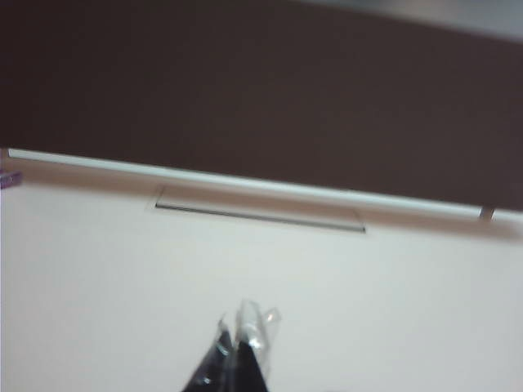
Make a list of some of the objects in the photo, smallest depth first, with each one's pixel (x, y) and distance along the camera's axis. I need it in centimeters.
dark brown panel: [280, 90], 67.0 cm
white light strip: [369, 200], 79.6 cm

